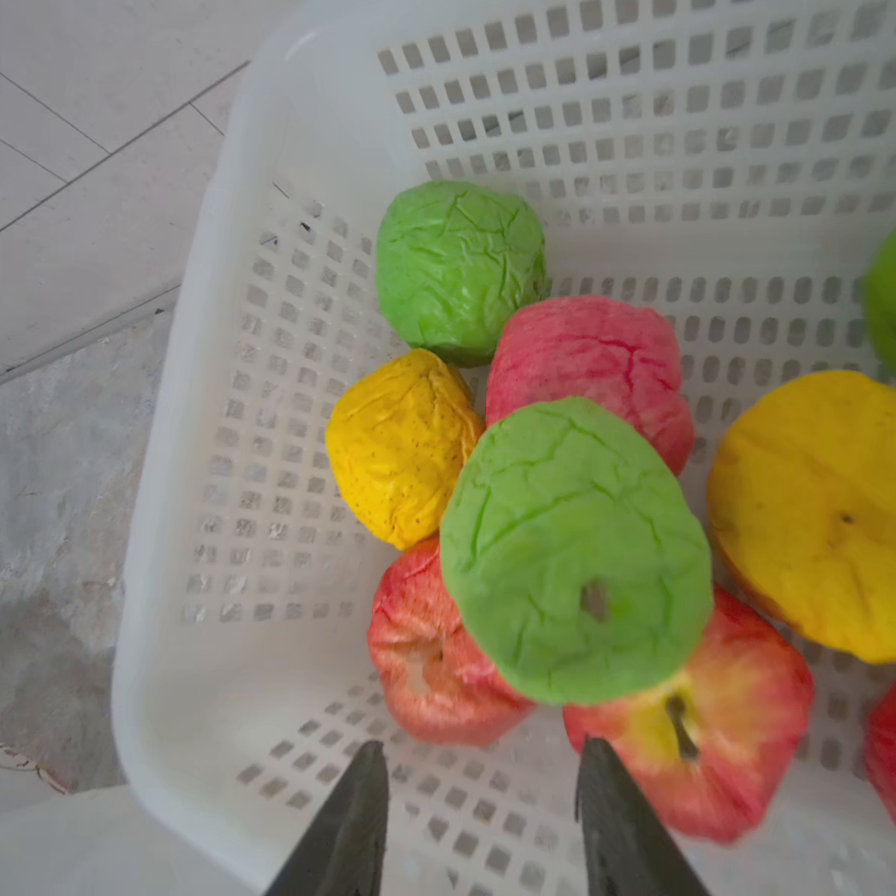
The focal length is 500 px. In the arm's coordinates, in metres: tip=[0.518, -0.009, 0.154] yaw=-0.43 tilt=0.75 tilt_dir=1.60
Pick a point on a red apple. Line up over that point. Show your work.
Red apple: at (452, 701)
Where the gripper would land: (573, 680)
Offset right in the picture: about -0.042 m
Offset up in the picture: about -0.009 m
Picture right, in the arm's axes = (cos(yaw), sin(yaw)) = (cos(-0.43), sin(-0.43)) = (0.909, -0.417)
Picture up, in the arm's axes = (-sin(yaw), cos(yaw)) = (0.417, 0.909)
Move = offset right * picture right + offset up * picture up = -0.042 * (0.909, -0.417) + (-0.009) * (0.417, 0.909) = (-0.042, 0.009) m
Goal = tip + move = (0.518, -0.009) + (-0.042, 0.009) = (0.476, 0.000) m
Length of the move = sqrt((-0.042)^2 + 0.009^2) = 0.043 m
Lined up already (within 0.02 m)? 0.043 >= 0.02, so no
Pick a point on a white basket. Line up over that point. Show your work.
White basket: at (720, 144)
Where the gripper would land: (573, 680)
Offset right in the picture: about 0.054 m
Offset up in the picture: about 0.169 m
Picture right, in the arm's axes = (cos(yaw), sin(yaw)) = (cos(-0.43), sin(-0.43)) = (0.909, -0.417)
Picture up, in the arm's axes = (-sin(yaw), cos(yaw)) = (0.417, 0.909)
Move = offset right * picture right + offset up * picture up = 0.054 * (0.909, -0.417) + 0.169 * (0.417, 0.909) = (0.120, 0.131) m
Goal = tip + move = (0.518, -0.009) + (0.120, 0.131) = (0.638, 0.122) m
Length of the move = sqrt(0.120^2 + 0.131^2) = 0.178 m
Lined up already (within 0.02 m)? 0.178 >= 0.02, so no
